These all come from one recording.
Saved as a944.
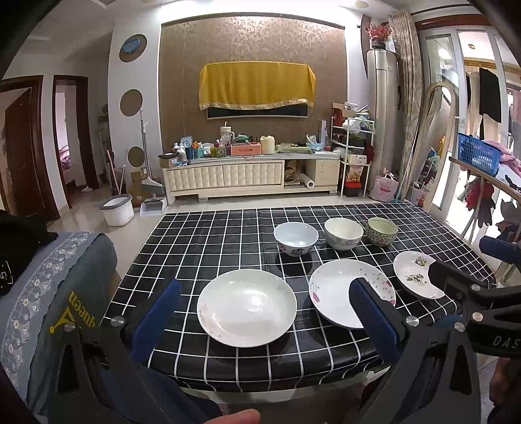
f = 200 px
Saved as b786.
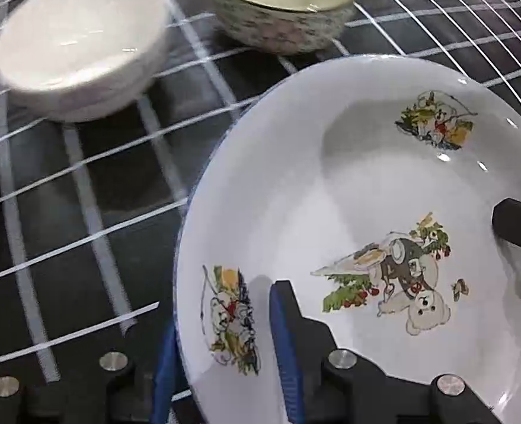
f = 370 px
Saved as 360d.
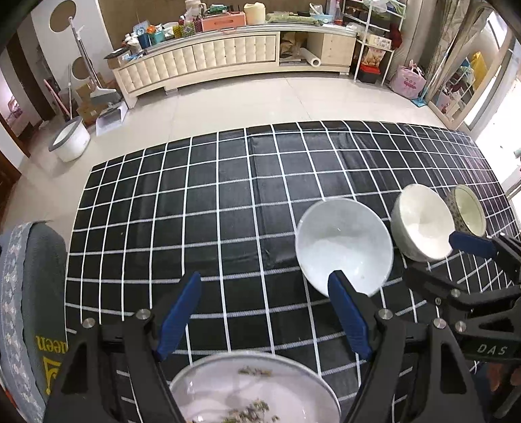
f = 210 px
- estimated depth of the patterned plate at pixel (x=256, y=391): 154 millimetres
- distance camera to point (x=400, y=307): 207 millimetres
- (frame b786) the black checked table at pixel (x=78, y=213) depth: 181 millimetres
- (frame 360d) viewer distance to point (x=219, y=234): 264 millimetres
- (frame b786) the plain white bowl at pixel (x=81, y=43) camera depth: 205 millimetres
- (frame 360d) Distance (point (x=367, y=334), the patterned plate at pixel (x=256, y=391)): 172 millimetres
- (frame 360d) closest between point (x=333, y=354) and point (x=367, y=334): point (x=367, y=334)
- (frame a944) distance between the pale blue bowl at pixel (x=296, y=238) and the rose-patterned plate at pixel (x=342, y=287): 185 millimetres
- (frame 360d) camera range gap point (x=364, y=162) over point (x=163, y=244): 57 millimetres
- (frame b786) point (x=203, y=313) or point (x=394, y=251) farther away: point (x=394, y=251)
